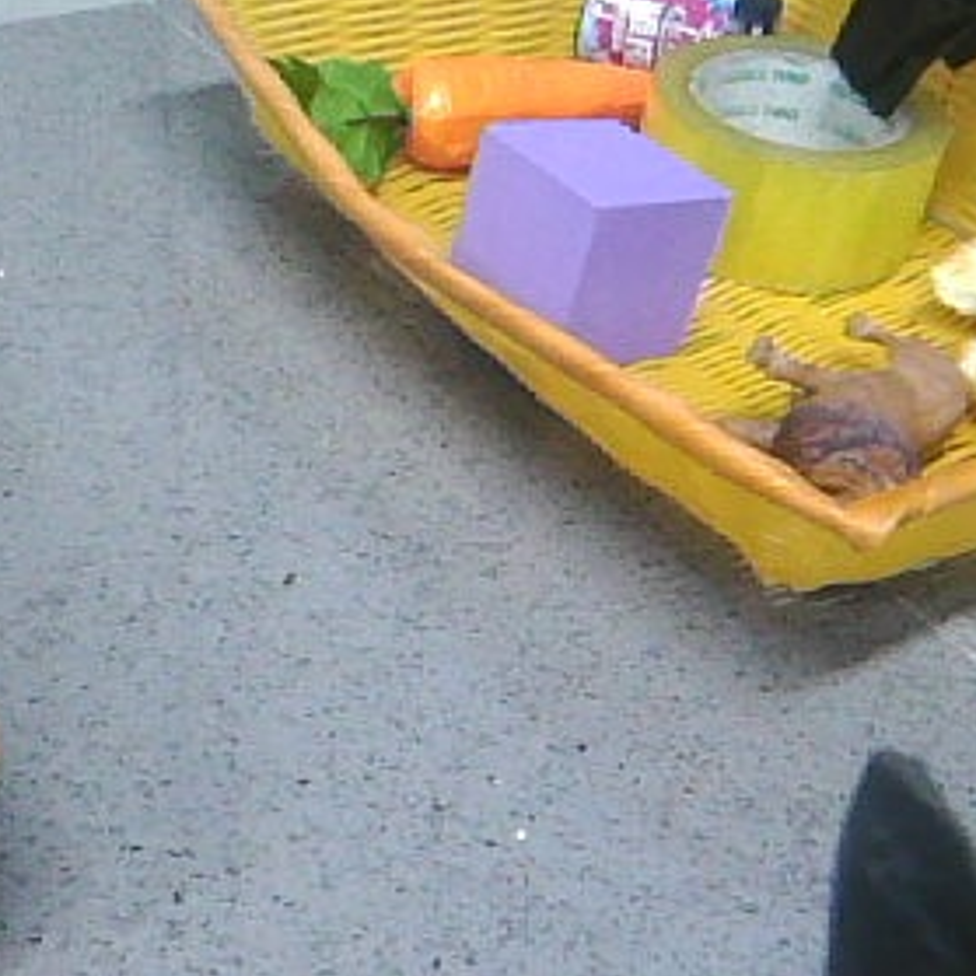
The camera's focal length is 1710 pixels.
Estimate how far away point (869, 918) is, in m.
0.107
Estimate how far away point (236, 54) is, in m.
0.584
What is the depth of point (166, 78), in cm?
73.3
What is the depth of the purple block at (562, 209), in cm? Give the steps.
Real span ≈ 8.2 cm
Edge pixels: (478, 161), (697, 286)
Apparent span = √((697 - 478)² + (286 - 161)²) = 252 px
Depth = focal length · real span / apparent span = 1710 · 8.2 / 252 = 55.6 cm
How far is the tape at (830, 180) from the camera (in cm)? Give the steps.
Real span ≈ 10.5 cm
Edge pixels: (644, 120), (923, 209)
Apparent span = √((923 - 644)² + (209 - 120)²) = 293 px
Depth = focal length · real span / apparent span = 1710 · 10.5 / 293 = 61.3 cm
